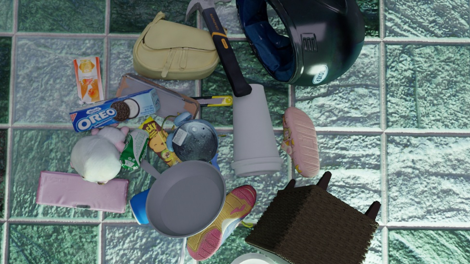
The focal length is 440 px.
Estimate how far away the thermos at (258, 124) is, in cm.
113.1
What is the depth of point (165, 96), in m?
1.12
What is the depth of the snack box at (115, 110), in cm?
112.7
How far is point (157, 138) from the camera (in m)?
1.16
